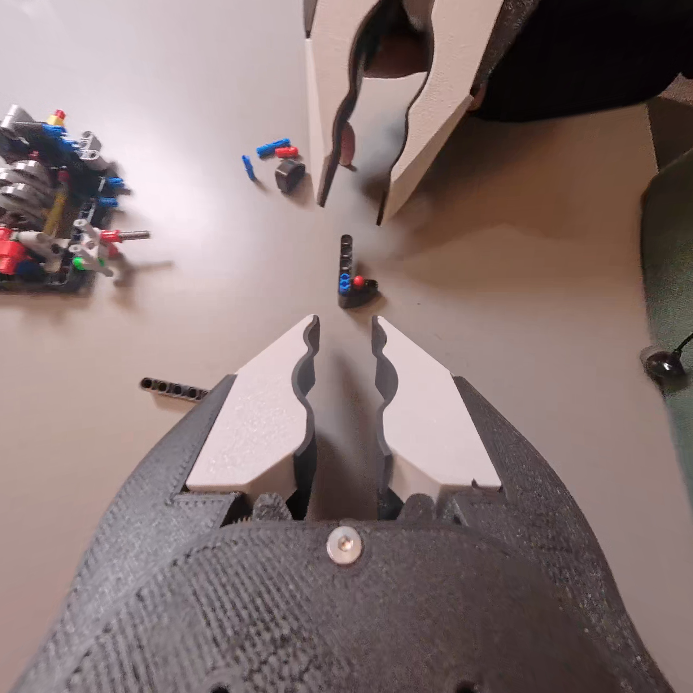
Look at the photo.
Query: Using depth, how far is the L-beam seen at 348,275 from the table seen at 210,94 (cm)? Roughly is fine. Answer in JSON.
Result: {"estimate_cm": 19}
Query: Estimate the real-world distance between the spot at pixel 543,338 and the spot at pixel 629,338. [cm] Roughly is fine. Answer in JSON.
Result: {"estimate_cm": 5}
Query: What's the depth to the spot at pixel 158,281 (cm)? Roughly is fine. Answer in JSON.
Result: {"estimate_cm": 17}
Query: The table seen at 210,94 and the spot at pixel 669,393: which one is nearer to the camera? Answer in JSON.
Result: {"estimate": "spot at pixel 669,393"}
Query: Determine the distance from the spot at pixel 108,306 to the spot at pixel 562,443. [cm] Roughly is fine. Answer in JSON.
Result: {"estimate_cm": 26}
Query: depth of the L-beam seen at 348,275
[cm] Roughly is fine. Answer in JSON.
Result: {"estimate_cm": 16}
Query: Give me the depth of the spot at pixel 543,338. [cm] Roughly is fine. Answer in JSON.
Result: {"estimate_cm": 17}
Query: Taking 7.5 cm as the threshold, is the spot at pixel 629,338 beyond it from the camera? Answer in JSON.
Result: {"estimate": true}
